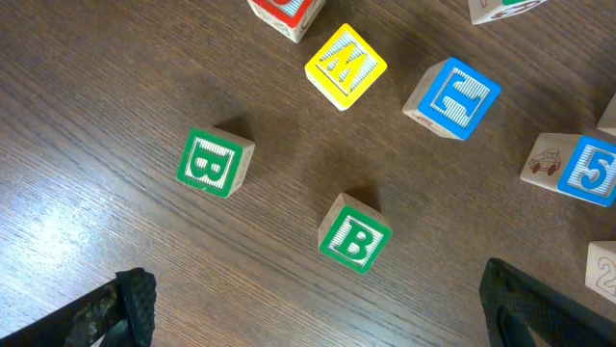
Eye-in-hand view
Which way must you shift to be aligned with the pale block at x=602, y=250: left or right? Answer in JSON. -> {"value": "right"}
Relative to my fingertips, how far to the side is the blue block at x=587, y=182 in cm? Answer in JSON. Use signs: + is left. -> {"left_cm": -14}
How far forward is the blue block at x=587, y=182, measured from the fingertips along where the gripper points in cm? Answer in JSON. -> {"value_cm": 7}
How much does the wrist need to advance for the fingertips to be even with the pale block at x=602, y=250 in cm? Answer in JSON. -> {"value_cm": 8}
